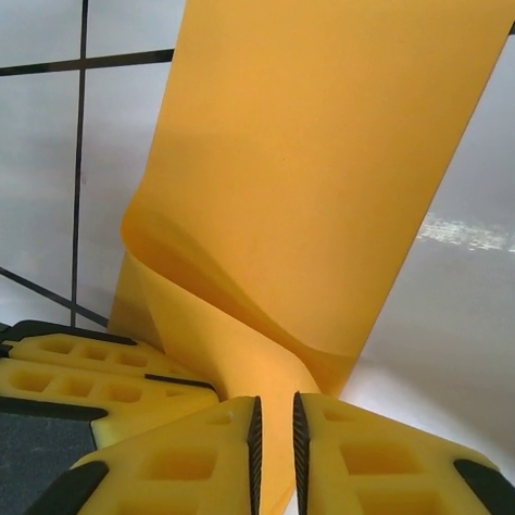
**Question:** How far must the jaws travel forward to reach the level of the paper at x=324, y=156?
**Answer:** I'd say 1.6 inches.

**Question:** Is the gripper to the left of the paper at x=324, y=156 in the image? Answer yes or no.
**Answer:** yes

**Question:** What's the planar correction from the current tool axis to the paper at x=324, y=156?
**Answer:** It's 0.5 inches to the right and 1.8 inches up.

